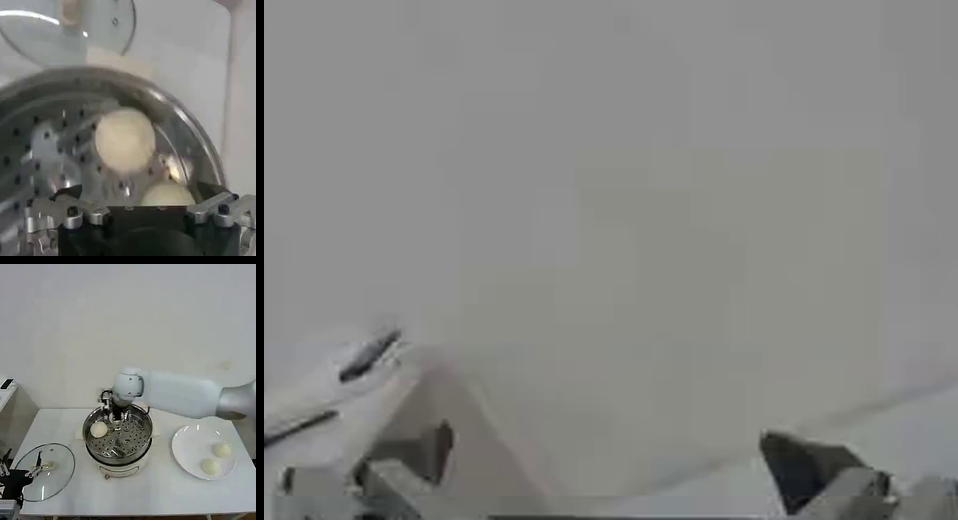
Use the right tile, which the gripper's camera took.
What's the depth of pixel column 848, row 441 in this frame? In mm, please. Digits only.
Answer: 682
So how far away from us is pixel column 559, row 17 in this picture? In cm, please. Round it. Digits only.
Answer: 65
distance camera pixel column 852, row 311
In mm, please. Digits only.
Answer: 689
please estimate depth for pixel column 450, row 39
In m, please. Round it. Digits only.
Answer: 0.67
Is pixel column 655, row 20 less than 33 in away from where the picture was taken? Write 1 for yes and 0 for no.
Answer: 1
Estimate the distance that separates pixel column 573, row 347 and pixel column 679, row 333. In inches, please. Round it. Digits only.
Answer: 4
